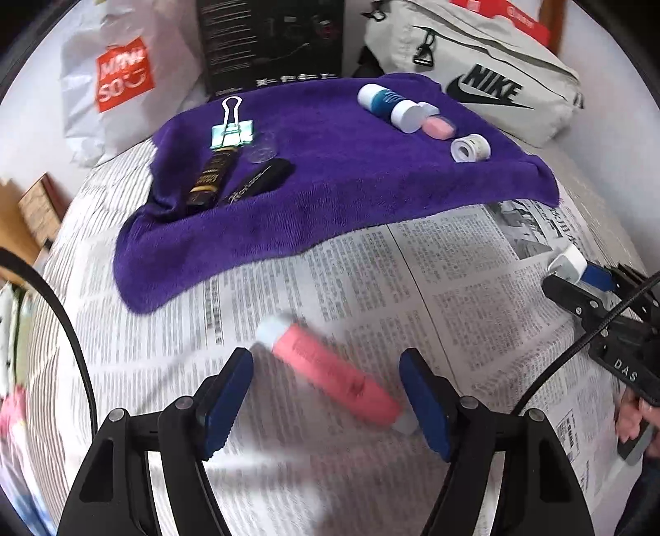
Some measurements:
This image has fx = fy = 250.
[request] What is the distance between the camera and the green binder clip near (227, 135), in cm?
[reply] 19.8cm
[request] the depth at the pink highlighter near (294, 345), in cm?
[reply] 11.4cm
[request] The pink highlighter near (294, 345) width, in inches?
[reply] 0.7in
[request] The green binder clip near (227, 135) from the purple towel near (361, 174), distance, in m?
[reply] 0.155m
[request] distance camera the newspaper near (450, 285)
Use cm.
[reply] 14.1cm
